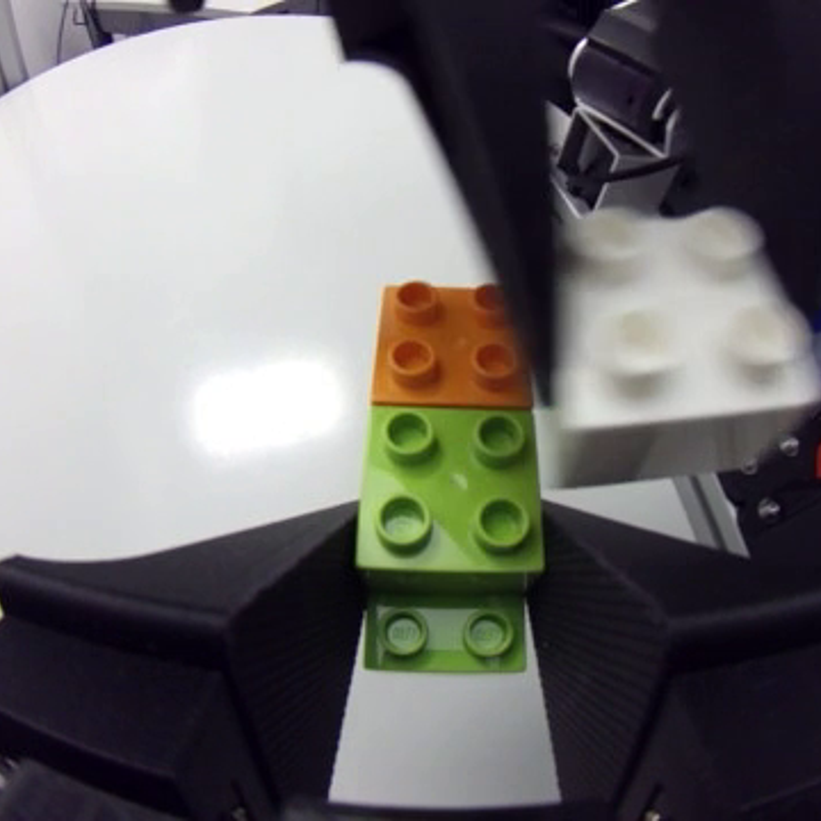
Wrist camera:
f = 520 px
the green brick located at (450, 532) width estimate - 3.4 cm.
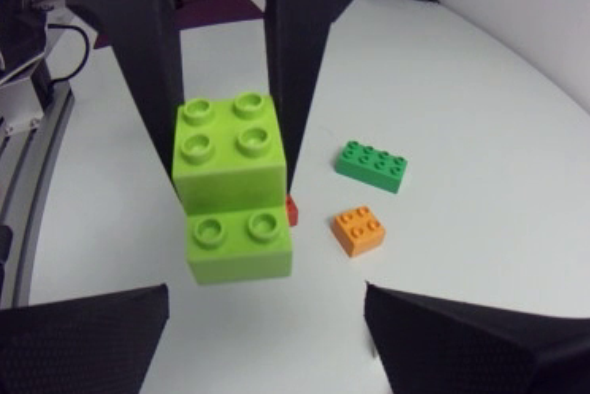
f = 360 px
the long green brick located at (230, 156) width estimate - 3.0 cm.
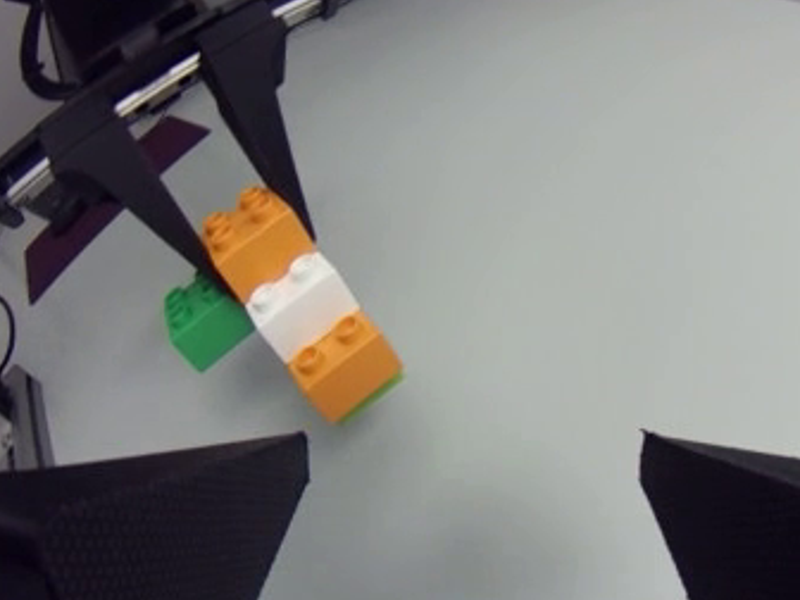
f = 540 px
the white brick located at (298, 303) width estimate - 3.1 cm.
